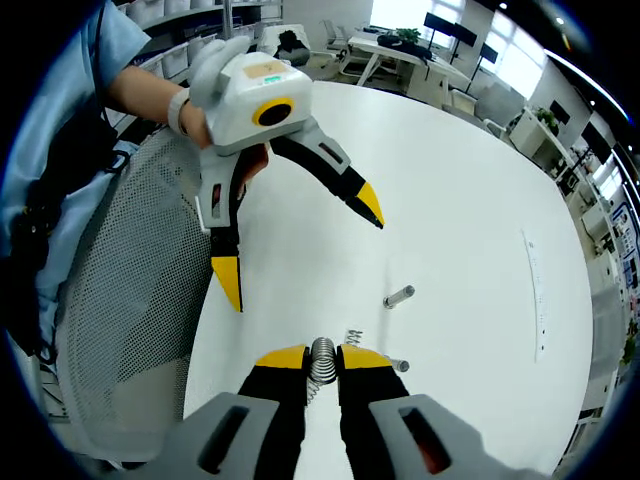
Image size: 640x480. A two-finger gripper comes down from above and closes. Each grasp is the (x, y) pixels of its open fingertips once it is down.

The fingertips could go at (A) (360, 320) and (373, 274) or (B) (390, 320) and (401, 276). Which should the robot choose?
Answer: B

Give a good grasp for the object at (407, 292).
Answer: [[391, 284], [404, 310]]

